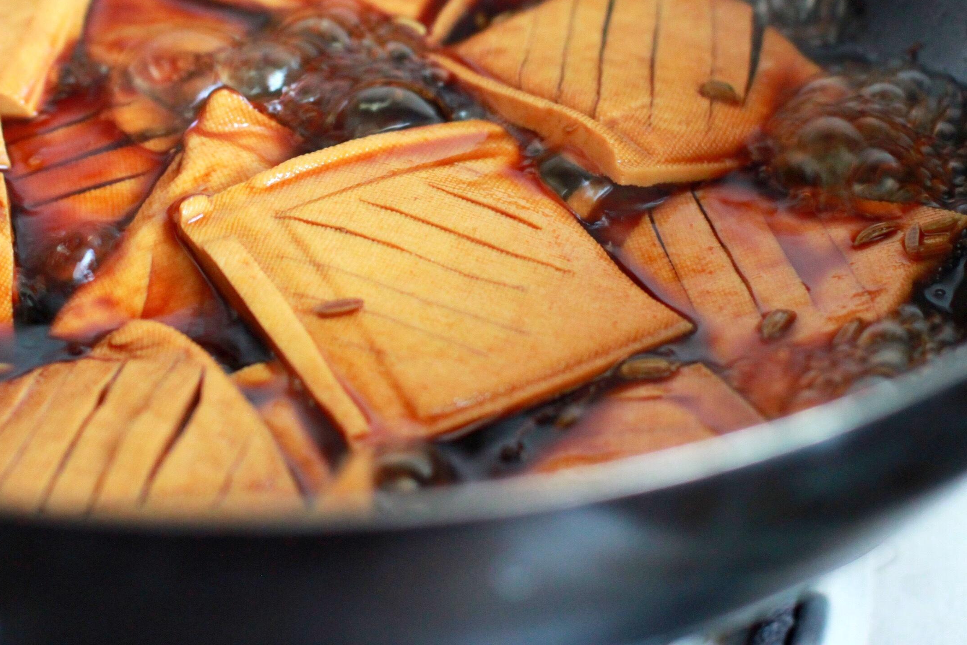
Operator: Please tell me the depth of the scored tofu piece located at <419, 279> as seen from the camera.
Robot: 284 millimetres
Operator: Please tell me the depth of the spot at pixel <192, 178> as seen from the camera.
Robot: 300 millimetres
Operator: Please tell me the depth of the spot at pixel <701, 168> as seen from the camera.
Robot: 308 millimetres
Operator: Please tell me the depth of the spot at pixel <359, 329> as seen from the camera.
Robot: 278 millimetres
